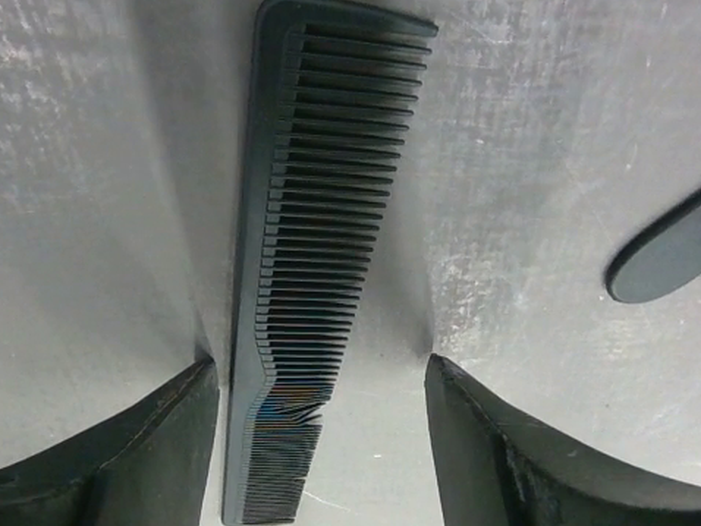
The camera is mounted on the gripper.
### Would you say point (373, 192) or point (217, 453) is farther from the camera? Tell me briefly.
Between point (373, 192) and point (217, 453), the one lying at greater depth is point (217, 453).

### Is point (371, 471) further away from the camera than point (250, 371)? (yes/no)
Yes.

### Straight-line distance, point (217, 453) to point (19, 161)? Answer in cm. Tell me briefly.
The actual distance between point (217, 453) and point (19, 161) is close to 10.9 centimetres.

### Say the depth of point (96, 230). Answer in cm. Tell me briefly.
Point (96, 230) lies at roughly 11.3 centimetres from the camera.

